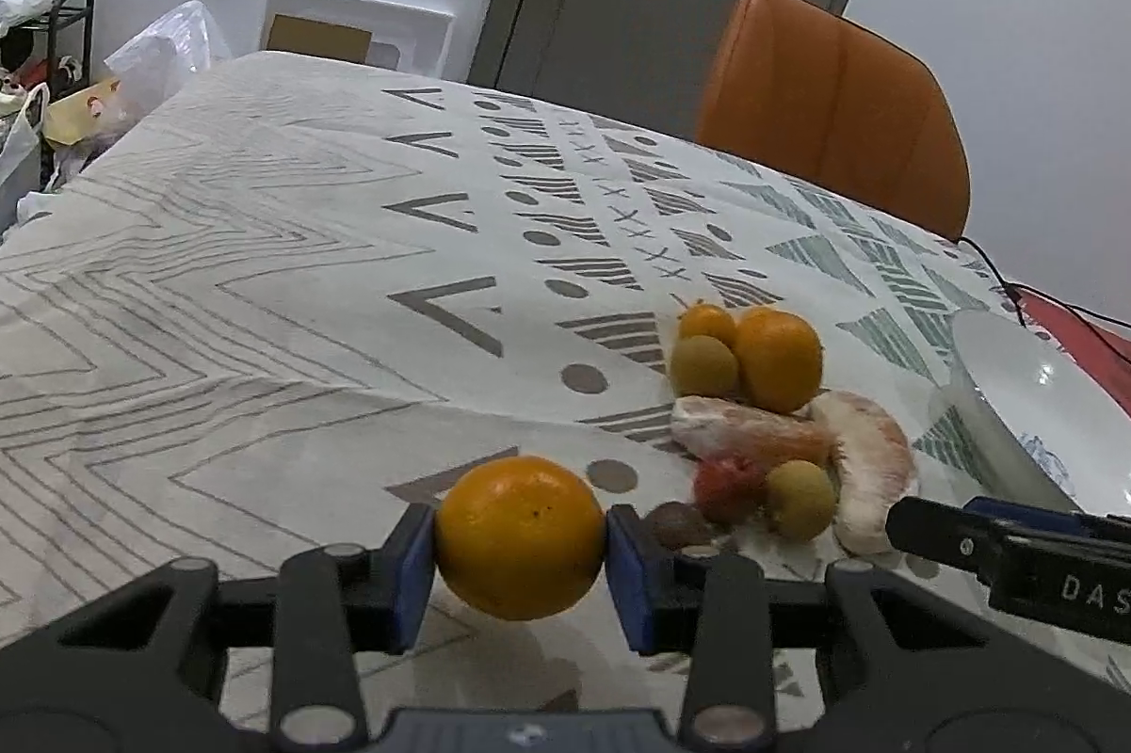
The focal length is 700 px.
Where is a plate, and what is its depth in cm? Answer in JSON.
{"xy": [1061, 446], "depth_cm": 34.2}
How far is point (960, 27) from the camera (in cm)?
118.3
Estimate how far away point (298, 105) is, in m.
0.391
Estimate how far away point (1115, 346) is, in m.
0.630
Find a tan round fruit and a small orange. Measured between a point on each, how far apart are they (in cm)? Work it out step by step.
Tan round fruit: pixel (800, 492), depth ≈ 21.9 cm
Small orange: pixel (518, 526), depth ≈ 13.6 cm
Difference in the image plane ≈ 9.4 cm
Depth difference = 21.9 - 13.6 = 8.3 cm
Total distance = √(difference in the image plane² + depth difference²) = √(9.4² + 8.3²) = 12.5 cm
